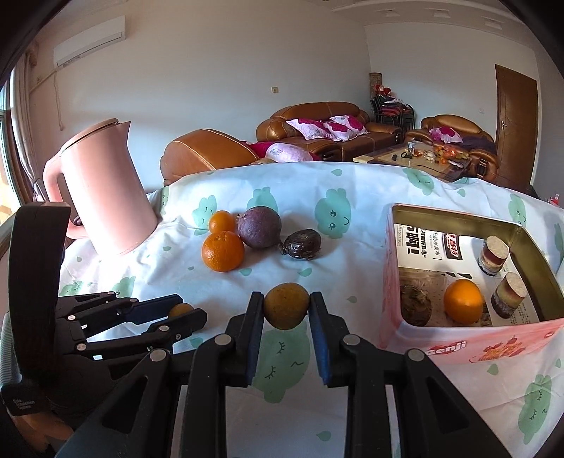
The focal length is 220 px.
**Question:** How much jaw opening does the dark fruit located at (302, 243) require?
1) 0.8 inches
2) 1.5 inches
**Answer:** 2) 1.5 inches

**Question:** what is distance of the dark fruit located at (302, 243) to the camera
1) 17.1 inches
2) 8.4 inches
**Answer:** 2) 8.4 inches

